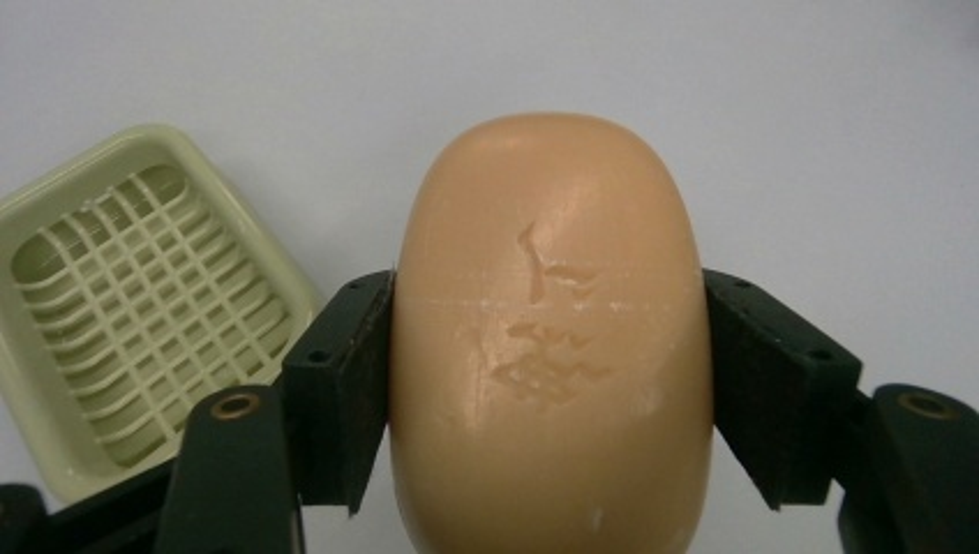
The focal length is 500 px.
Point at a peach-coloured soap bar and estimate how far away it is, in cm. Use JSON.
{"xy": [552, 416], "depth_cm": 7.3}
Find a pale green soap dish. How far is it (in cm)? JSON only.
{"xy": [160, 301], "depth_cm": 17.3}
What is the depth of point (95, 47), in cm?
25.1
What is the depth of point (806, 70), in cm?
22.7
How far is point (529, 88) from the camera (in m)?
0.23
